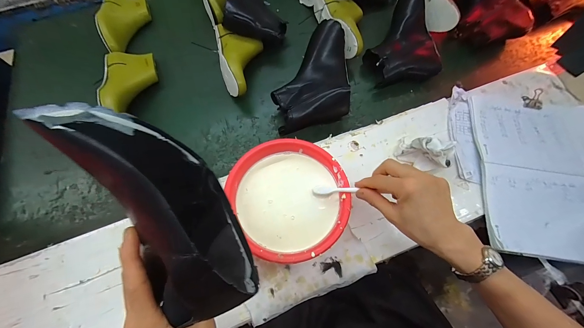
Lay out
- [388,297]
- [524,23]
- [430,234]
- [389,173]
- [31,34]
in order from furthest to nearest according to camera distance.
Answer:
[31,34] → [524,23] → [388,297] → [389,173] → [430,234]

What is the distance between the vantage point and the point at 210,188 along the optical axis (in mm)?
267

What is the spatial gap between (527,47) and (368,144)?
1.808ft

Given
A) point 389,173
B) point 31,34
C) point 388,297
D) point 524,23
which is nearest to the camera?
point 389,173

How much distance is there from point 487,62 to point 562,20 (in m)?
0.360

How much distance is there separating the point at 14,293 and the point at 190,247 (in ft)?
1.454

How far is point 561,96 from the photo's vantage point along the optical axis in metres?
0.543

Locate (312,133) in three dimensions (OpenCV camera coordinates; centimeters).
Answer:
(4.5, -6.6, 53.6)

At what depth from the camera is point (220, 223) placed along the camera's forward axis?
10.50 inches

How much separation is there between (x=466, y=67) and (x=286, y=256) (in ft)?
2.104

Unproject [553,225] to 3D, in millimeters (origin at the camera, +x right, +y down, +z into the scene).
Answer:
(457, 108, 429)

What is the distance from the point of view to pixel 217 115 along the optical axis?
573 mm

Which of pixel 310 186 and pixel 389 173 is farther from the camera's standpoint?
pixel 310 186

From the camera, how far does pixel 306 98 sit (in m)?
0.526

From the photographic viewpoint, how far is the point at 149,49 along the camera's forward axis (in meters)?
0.691

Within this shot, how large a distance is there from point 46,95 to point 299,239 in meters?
0.773

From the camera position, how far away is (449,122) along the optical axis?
510 mm

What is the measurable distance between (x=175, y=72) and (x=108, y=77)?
0.149 metres

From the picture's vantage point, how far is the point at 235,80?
52.4cm

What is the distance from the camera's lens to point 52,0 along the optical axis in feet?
2.396

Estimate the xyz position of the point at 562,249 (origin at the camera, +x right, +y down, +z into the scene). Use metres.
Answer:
(0.455, 0.143, 0.412)

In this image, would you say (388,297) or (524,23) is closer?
(388,297)
